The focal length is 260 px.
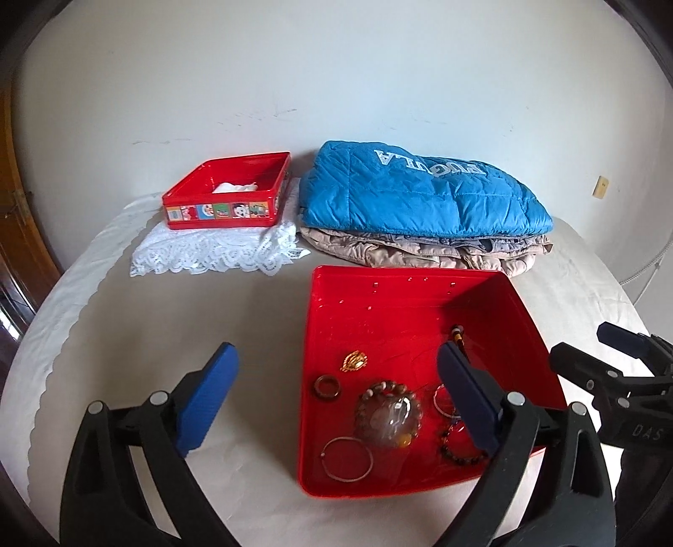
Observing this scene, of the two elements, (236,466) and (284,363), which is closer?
(236,466)

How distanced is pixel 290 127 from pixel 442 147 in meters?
0.376

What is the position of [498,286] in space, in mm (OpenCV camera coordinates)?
(211, 12, 292)

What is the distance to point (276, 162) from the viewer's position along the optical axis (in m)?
0.575

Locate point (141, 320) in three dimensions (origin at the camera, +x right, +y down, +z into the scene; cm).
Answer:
(-28.0, 6.2, 28.8)

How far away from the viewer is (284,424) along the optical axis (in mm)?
214

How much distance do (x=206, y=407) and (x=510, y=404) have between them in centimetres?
10.3

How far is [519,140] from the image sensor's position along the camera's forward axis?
513 mm

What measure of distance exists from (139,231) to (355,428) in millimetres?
594

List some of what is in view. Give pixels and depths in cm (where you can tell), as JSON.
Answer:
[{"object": "plain silver bangle", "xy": [347, 459]}, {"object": "folded blue quilted jacket", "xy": [421, 198], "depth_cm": 37.0}, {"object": "beaded bracelet", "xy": [389, 415]}, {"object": "red tray", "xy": [421, 290], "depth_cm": 31.5}, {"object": "brown ring", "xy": [327, 387]}, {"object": "gold pendant", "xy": [354, 361], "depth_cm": 26.8}]

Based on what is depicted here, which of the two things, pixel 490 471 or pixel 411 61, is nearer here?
pixel 490 471

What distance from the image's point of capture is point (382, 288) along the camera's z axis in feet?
1.016

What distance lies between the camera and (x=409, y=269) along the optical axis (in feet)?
0.948

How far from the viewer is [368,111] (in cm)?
50.6

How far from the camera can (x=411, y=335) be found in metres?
0.300

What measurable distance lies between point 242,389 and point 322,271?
0.511 feet

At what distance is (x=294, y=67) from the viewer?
429mm
